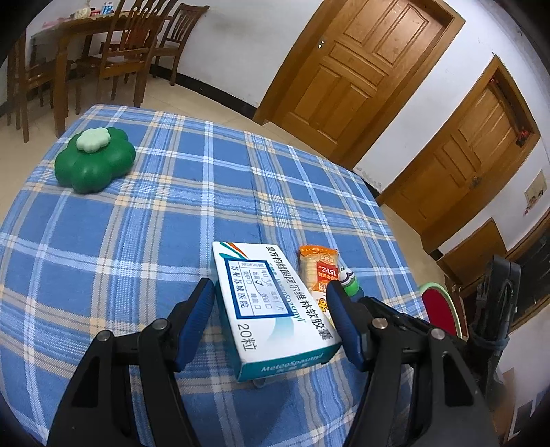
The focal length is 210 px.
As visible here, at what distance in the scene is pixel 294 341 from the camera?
0.084 meters

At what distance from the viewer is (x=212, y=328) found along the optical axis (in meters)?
0.137

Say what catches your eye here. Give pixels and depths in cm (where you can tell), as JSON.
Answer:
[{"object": "medicine box", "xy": [271, 305], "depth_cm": 10.2}, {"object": "bench", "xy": [154, 220], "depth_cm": 16.6}, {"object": "green flower", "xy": [94, 162]}]

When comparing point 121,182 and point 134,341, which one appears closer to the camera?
point 134,341

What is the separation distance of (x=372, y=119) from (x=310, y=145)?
25.99 inches

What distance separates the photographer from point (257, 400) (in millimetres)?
114

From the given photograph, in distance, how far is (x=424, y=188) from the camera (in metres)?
1.729

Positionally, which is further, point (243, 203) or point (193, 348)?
point (243, 203)

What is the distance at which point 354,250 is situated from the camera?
0.268 meters

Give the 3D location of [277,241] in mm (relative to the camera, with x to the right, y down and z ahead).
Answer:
(6, 14, 217)

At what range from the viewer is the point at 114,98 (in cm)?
109.2

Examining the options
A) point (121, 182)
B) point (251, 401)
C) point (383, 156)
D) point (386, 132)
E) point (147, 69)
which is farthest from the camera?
point (383, 156)

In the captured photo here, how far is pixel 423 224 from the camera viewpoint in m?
1.962

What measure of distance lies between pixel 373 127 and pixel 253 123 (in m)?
1.031

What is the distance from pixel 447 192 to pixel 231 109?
2.331 metres

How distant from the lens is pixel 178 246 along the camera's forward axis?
163 millimetres

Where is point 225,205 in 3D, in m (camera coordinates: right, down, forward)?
(-0.049, -0.023, 0.215)

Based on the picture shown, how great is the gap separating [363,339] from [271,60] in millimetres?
1910
